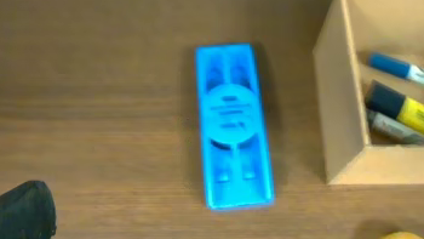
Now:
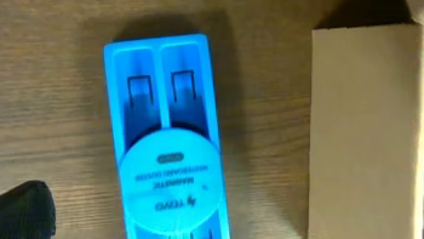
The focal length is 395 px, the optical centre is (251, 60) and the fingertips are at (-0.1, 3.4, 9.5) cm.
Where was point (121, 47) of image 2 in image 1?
[205, 49]
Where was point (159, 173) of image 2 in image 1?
[223, 106]
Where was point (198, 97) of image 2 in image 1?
[246, 75]
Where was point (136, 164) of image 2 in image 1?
[210, 101]
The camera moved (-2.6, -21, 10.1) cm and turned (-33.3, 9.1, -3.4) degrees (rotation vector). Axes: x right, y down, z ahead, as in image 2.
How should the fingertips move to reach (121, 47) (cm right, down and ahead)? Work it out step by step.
Match in image 1: (205, 49)
Lens distortion: small
With the camera's turn undone = (205, 49) rotated by (33.3, -9.1, 3.4) degrees = (129, -228)
Shift in y = -228 - 47 = -275 px
Pixels from centre = -228 - 60 = -288 px
Depth = (focal length * move down - pixels from centre * move ahead) / shift = (395 * (-21) - (-288) * 10.1) / (-275) = (-8295 - (-2908.8)) / (-275) = -5386.2 / (-275) = 19.6 cm
Right of the camera = (x - centre x) * depth / focal length = (121 - 251) * 19.6 / 395 = -6.5 cm
Down from the camera = (y - centre y) * depth / focal length = (47 - 60) * 19.6 / 395 = -0.6 cm
Offset = (right, down, depth) - fingertips = (-6.5, -0.6, 19.6) - (-0.1, 3.4, 9.5) = (-6.4, -4.0, 10.1) cm
Is that point where the fingertips would close? no
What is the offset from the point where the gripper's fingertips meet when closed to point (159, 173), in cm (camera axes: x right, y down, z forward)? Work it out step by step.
Match in image 1: (223, 106)
Lens distortion: small
With the camera's turn undone = (223, 106) rotated by (33.3, -9.1, 3.4) degrees = (154, -145)
Shift in y = -145 - 173 = -318 px
Pixels from centre = -145 - 60 = -205 px
Depth = (focal length * move down - pixels from centre * move ahead) / shift = (395 * (-21) - (-205) * 10.1) / (-318) = (-8295 - (-2070.5)) / (-318) = -6224.5 / (-318) = 19.6 cm
Right of the camera = (x - centre x) * depth / focal length = (159 - 251) * 19.6 / 395 = -4.6 cm
Down from the camera = (y - centre y) * depth / focal length = (173 - 60) * 19.6 / 395 = 5.6 cm
Offset = (right, down, depth) - fingertips = (-4.6, 5.6, 19.6) - (-0.1, 3.4, 9.5) = (-4.5, 2.2, 10.1) cm
Is that point where the fingertips would close? no
